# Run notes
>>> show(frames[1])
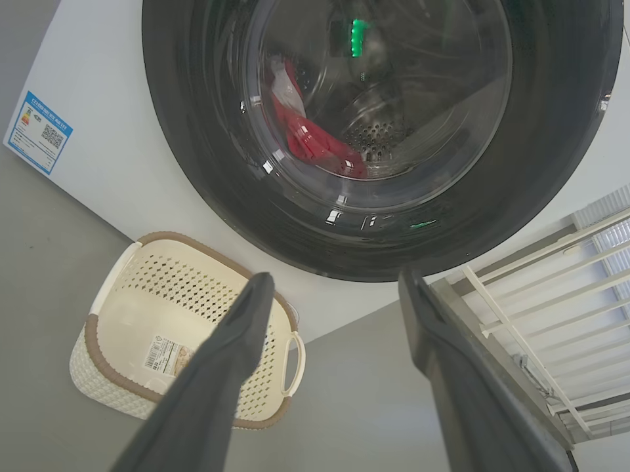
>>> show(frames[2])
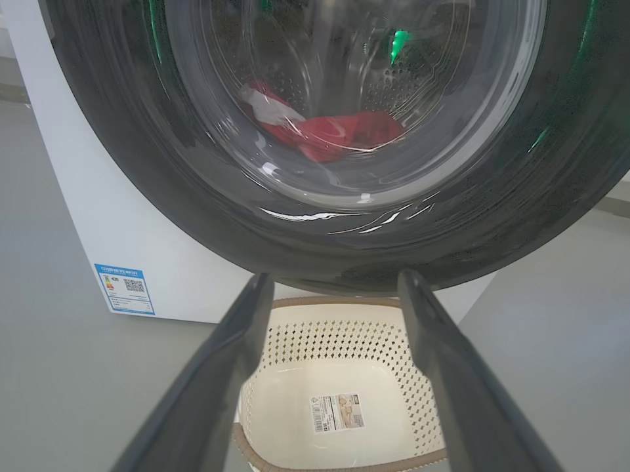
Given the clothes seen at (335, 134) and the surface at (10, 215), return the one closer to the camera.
clothes seen at (335, 134)

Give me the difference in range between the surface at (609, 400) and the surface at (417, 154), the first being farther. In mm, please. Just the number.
191

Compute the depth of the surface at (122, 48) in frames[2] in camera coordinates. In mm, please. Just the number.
288

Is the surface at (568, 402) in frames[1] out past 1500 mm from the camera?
Yes.

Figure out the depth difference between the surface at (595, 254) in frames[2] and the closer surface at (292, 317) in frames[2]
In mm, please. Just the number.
530

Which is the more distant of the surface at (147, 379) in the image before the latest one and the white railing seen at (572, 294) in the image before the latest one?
white railing seen at (572, 294) in the image before the latest one

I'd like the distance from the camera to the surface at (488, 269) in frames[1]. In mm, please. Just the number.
1652

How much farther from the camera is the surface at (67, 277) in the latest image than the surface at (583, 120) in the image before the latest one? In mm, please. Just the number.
311

